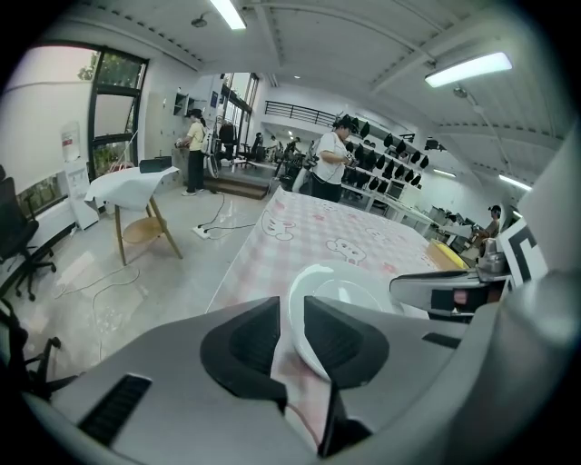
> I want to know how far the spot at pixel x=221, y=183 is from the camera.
about 260.5 centimeters
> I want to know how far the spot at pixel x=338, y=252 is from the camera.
about 26.4 centimeters
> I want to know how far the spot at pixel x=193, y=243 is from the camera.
about 116.0 centimeters
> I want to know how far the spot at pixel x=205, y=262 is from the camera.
about 102.2 centimeters
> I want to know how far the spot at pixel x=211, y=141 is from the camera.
about 202.4 centimeters
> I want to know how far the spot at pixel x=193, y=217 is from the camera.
about 155.0 centimeters
